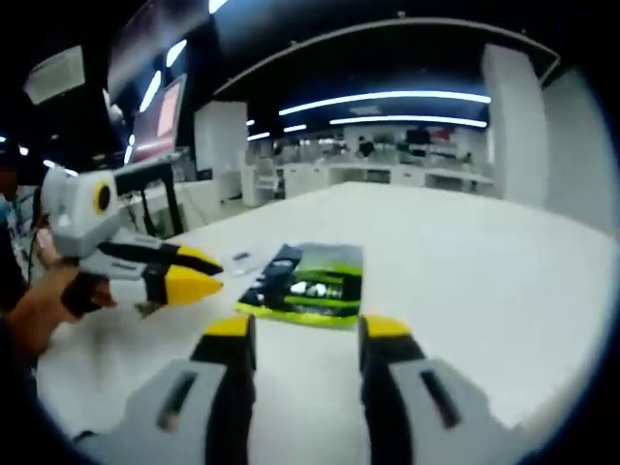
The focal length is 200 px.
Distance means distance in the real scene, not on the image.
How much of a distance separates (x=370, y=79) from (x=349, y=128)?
155.0 centimetres

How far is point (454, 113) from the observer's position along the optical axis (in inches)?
127.98

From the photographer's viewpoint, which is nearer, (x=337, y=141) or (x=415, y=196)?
(x=415, y=196)

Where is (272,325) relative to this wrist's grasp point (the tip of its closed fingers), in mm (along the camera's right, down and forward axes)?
(-41, 27, 29)

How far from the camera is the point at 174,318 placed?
0.157 m

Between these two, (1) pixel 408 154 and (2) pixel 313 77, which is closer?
(2) pixel 313 77

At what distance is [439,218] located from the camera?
38.6cm

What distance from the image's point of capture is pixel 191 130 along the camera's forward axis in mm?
3938

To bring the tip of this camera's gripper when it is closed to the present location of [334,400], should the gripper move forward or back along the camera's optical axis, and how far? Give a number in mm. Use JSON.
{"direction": "back", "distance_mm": 39}

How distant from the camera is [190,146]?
13.169 ft

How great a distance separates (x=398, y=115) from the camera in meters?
3.987

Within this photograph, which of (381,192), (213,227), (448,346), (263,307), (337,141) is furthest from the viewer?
(337,141)

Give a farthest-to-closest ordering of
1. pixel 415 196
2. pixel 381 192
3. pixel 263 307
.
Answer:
1. pixel 381 192
2. pixel 415 196
3. pixel 263 307

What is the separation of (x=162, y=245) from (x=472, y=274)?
0.346 metres

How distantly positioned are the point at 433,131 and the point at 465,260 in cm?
517.2

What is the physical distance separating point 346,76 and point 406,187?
3754 mm

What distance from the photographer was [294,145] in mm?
4921

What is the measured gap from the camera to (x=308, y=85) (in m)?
3.663

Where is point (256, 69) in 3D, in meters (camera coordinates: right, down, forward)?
(-0.941, -2.916, 2.769)

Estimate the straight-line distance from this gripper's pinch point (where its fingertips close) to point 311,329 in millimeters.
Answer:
36

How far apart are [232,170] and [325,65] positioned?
2971 millimetres

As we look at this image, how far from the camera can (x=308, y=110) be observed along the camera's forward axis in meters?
4.560

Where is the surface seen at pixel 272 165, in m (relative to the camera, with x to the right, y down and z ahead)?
(-0.569, -1.033, 3.148)

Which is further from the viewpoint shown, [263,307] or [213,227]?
[213,227]

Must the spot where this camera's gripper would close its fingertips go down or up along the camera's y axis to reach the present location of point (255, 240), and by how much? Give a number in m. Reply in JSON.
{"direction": "up", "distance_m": 0.035}

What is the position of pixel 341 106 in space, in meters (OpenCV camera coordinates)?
(0.843, -3.074, 4.366)

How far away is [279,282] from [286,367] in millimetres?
107
